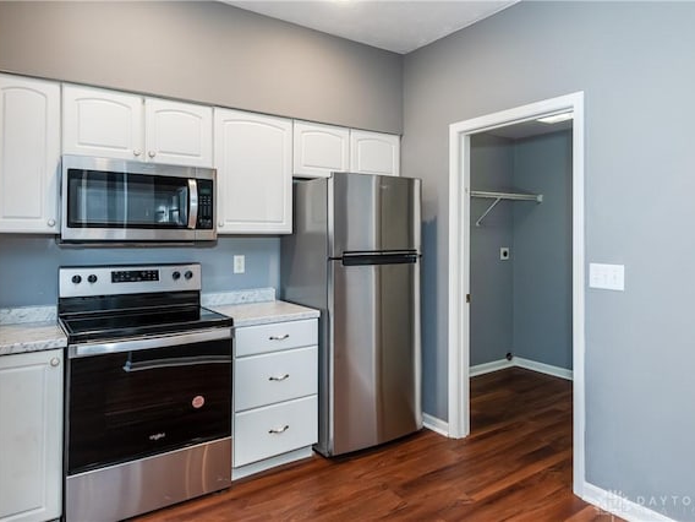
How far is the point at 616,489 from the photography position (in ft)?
7.43

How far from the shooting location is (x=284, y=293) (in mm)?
3162

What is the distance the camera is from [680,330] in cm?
204

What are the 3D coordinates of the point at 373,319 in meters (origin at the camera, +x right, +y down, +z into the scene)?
(0.16, 0.36, 2.88)

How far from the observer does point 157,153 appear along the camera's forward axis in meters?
2.50

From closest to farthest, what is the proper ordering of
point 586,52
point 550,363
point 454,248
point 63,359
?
point 63,359 < point 586,52 < point 454,248 < point 550,363

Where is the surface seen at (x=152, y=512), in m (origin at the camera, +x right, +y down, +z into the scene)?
(-0.95, 1.23, 2.22)

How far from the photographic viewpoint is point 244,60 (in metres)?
2.81

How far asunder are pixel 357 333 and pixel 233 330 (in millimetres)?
792

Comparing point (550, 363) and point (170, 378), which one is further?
point (550, 363)

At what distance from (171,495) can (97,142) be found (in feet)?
5.94

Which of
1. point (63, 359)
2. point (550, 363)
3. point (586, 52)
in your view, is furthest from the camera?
point (550, 363)

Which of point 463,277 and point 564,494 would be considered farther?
point 463,277

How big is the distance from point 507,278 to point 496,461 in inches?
97.3

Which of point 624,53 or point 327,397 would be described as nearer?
point 624,53

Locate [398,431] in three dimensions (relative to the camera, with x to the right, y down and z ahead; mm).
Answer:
(333, 1122, 3017)

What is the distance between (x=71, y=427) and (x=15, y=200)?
1085 millimetres

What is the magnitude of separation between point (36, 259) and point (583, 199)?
2.86m

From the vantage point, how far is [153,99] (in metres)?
2.50

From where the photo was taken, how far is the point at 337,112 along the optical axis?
3189mm

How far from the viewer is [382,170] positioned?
11.3ft

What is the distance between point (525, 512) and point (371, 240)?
1.65 metres

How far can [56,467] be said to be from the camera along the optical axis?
2.00m
